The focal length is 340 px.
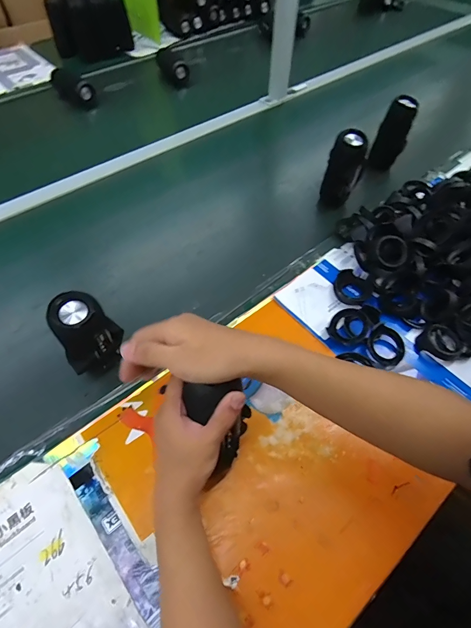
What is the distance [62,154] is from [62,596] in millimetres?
1254

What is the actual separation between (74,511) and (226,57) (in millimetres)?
1731

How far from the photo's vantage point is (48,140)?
1177 millimetres

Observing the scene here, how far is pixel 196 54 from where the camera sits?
1.317m

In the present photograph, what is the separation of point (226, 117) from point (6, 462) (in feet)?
3.397

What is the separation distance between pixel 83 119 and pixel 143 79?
9.67 inches

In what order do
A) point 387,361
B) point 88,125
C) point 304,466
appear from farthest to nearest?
point 88,125 > point 387,361 > point 304,466

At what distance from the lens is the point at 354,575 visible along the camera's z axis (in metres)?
0.387

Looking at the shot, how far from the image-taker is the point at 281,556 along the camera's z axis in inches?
15.85

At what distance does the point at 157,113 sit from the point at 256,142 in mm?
426

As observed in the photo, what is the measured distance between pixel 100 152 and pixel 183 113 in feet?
1.094

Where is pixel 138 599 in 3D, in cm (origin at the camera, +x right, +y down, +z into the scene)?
(-10.7, 31.5, 38.0)

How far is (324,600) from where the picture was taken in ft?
1.231

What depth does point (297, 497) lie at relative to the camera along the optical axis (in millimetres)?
435

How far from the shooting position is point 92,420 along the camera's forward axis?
0.494 metres

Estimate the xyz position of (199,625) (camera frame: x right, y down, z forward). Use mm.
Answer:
(-32, 281, 311)

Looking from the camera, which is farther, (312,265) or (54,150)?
(54,150)

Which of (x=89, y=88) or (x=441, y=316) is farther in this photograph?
(x=89, y=88)

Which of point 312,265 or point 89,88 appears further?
point 89,88

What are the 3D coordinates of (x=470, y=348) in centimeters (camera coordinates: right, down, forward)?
(37.1, 5.4, 54.5)

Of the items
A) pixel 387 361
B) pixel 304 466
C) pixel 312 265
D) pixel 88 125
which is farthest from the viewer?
pixel 88 125

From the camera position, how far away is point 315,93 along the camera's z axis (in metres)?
1.049

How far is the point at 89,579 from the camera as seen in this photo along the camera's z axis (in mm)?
389
